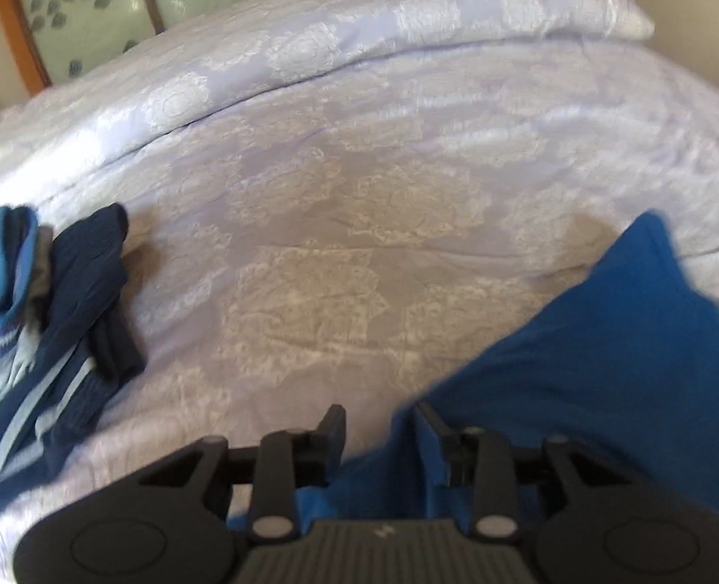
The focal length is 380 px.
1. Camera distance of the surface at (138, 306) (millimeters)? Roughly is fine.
Around 232mm.
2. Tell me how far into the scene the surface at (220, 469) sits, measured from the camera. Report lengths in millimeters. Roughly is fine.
I'd estimate 83mm.
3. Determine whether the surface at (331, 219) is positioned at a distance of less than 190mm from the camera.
Nope
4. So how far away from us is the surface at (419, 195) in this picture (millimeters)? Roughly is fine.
Depth: 251mm.
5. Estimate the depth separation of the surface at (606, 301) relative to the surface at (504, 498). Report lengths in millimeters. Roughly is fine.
Just about 88mm.
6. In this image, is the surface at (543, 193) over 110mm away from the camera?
Yep
